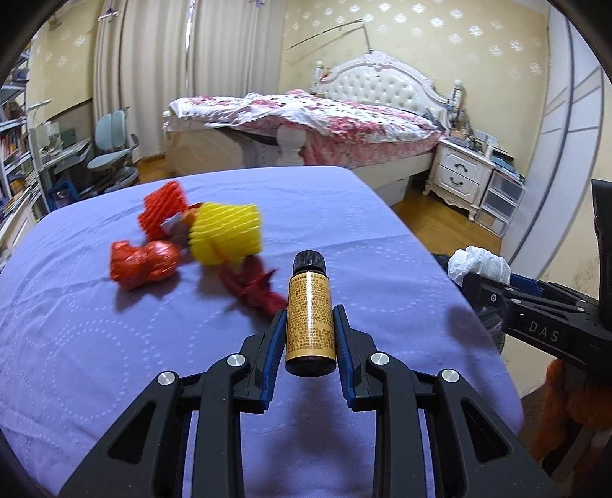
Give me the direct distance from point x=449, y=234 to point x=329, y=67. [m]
2.57
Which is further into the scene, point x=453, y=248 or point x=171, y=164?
point x=171, y=164
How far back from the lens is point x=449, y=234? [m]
1.45
